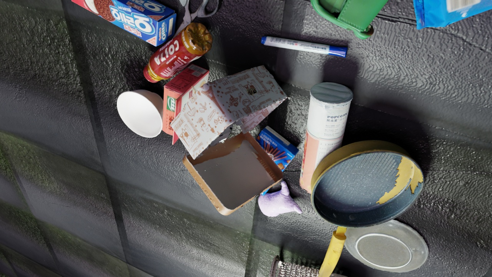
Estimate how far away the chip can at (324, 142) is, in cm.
65.1
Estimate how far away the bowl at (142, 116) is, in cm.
79.9
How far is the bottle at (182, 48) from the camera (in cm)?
68.0
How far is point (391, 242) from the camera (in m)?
0.764
